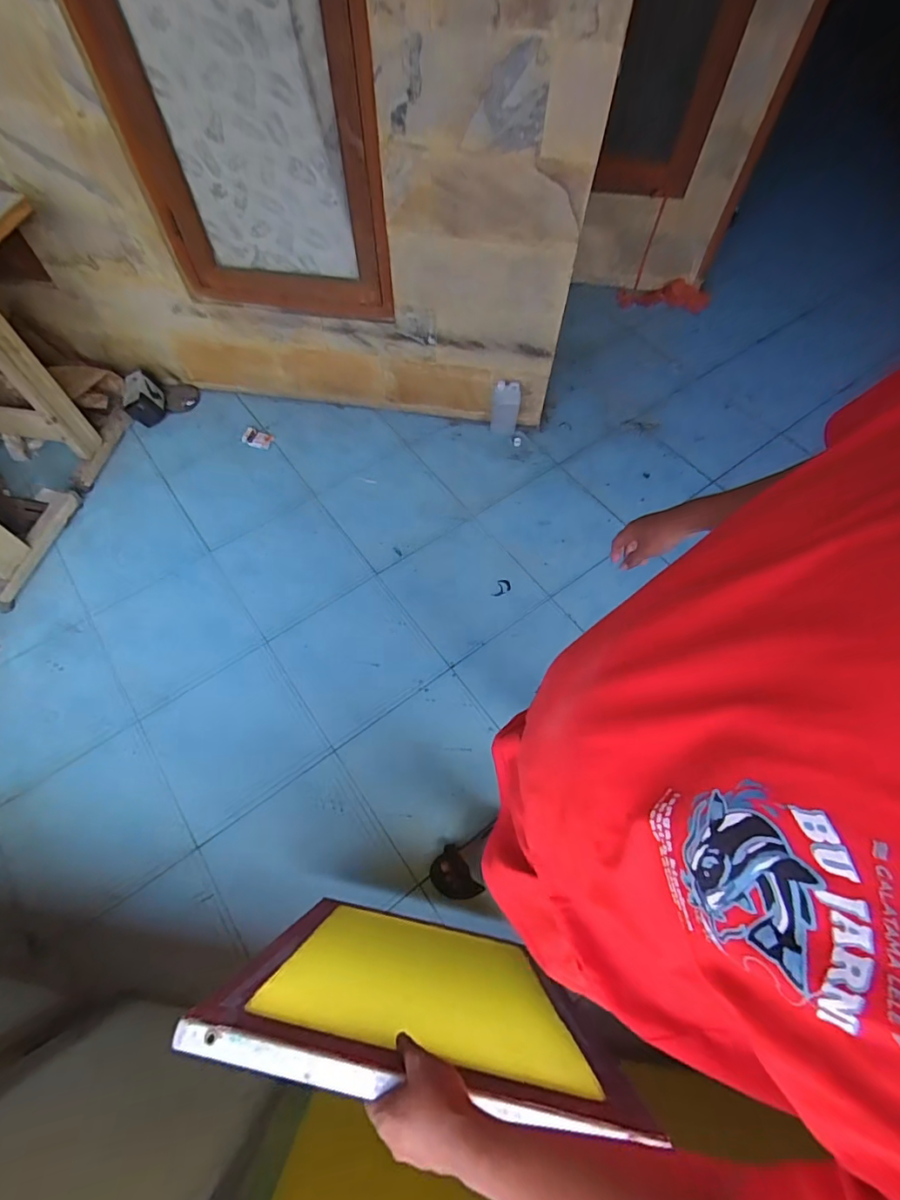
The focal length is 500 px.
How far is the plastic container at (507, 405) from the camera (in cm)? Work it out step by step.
Endpoints: (508, 381), (503, 435)
True size: about 19.8 cm
Apparent size = sqrt((508 - 503)^2 + (435 - 381)^2) = 54 px
Depth = focal length * true size / apparent size = 500 * 19.8 / 54 = 183.3 cm
